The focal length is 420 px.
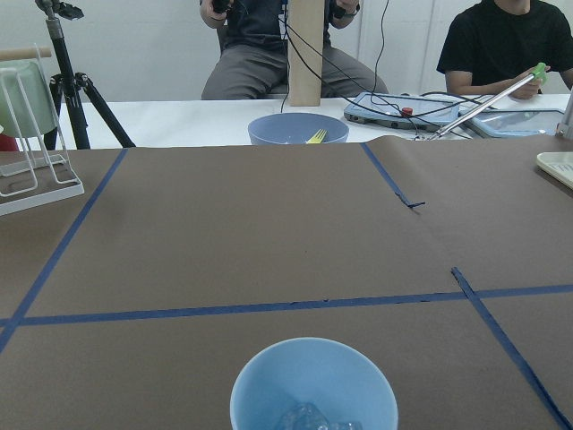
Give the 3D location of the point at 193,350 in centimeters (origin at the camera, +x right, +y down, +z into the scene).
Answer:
(-7.3, 10.4, 32.6)

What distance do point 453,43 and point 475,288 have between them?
149.5 cm

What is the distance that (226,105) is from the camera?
4.202 feet

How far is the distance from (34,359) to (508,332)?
0.38m

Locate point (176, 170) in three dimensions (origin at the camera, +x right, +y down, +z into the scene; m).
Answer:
(-0.163, -0.069, 0.615)

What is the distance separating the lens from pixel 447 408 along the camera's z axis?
11.20 inches

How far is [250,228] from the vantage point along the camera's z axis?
1.571 feet

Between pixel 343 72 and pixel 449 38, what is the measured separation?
0.49 m

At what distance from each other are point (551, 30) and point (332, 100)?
3.146ft

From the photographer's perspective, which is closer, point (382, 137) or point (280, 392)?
point (280, 392)

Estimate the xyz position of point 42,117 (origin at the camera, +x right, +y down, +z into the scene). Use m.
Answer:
(-0.313, -0.127, 0.531)

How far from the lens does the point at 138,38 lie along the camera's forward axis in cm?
225.8

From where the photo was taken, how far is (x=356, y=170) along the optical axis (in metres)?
0.62

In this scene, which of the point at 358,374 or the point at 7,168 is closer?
the point at 358,374

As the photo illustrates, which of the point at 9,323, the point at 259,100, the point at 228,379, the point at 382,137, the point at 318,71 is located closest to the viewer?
the point at 228,379

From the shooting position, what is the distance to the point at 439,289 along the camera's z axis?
1.284ft

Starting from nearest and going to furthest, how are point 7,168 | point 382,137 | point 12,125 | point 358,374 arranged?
point 358,374, point 12,125, point 7,168, point 382,137

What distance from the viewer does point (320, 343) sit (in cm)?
22.2

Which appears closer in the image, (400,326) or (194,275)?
(400,326)

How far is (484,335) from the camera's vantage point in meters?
0.34

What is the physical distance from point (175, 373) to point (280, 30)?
1.45 metres

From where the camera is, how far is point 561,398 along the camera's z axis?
291 millimetres

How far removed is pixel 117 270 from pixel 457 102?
108.5cm
